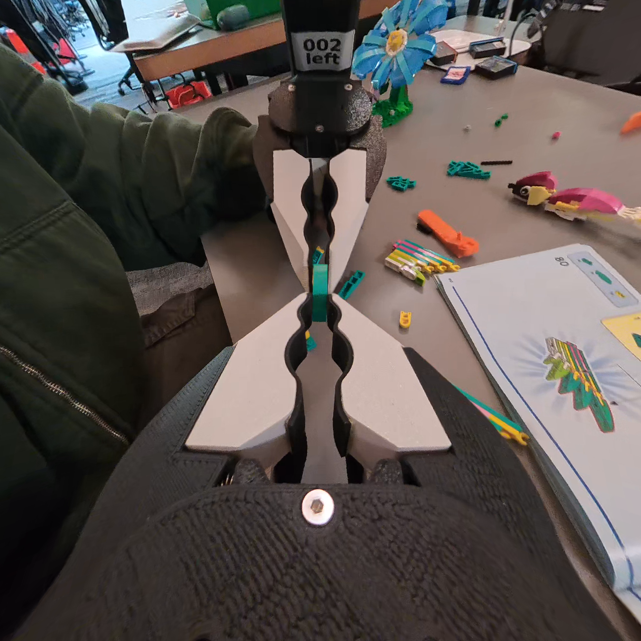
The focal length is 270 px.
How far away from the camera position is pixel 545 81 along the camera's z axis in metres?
0.405

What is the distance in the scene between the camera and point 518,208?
10.41 inches

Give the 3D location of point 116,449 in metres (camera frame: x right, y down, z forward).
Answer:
(-0.188, 0.119, 0.247)

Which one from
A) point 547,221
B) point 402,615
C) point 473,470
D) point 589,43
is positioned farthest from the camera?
point 589,43

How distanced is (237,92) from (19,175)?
0.511 m

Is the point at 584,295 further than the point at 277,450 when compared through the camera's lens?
Yes

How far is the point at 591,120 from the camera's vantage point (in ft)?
1.092

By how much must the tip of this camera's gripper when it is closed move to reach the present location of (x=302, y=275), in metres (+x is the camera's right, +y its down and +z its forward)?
(-0.011, -0.014, 0.015)

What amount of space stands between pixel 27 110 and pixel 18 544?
36.5cm

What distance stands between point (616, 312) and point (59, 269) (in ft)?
1.413

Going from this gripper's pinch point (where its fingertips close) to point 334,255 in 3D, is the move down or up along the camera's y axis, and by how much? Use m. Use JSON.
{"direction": "up", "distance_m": 0.027}

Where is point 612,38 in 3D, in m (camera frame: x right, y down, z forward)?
(0.455, -0.439, 0.419)

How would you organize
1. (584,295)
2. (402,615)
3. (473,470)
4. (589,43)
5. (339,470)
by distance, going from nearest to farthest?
1. (402,615)
2. (473,470)
3. (339,470)
4. (584,295)
5. (589,43)

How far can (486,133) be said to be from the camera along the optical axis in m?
0.349

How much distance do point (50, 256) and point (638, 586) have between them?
0.411 m

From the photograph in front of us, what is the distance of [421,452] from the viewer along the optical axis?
0.209 feet

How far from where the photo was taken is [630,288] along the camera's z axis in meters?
0.199

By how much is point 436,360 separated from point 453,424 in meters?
0.131

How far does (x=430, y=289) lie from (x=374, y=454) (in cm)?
18.6

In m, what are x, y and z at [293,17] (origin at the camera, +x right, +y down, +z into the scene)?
(-0.015, -0.174, 0.154)

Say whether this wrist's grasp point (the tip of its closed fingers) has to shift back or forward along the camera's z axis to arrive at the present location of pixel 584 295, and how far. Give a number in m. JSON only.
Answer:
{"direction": "forward", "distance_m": 0.047}

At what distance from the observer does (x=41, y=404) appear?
0.671 ft

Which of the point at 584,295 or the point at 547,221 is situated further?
the point at 547,221

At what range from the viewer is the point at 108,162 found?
281 millimetres

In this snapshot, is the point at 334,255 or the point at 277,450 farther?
the point at 334,255

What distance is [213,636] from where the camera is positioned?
0.037 meters

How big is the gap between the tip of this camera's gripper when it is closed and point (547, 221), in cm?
24.5
